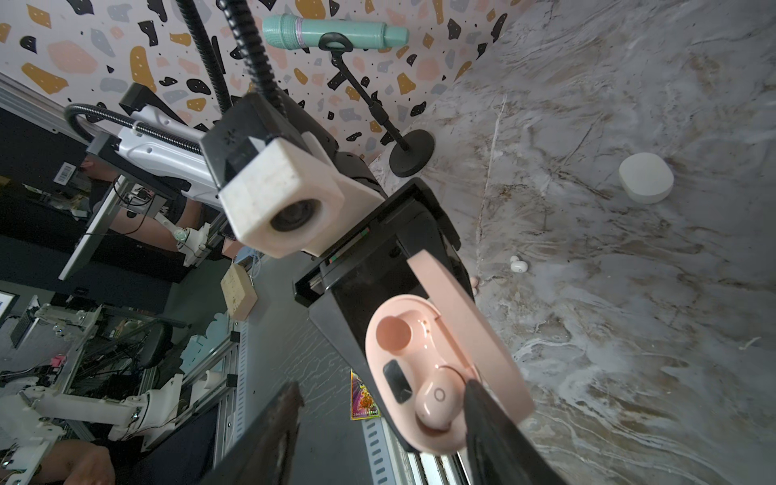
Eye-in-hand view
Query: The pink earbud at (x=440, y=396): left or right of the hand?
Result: right
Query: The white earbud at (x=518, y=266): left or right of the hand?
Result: right
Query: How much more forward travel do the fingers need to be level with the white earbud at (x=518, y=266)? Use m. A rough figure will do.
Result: about 0.26 m
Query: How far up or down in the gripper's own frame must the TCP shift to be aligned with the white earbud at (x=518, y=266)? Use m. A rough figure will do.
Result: 0.12 m down
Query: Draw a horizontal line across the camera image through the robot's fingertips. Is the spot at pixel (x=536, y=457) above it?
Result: no
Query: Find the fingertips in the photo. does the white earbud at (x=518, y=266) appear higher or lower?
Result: higher
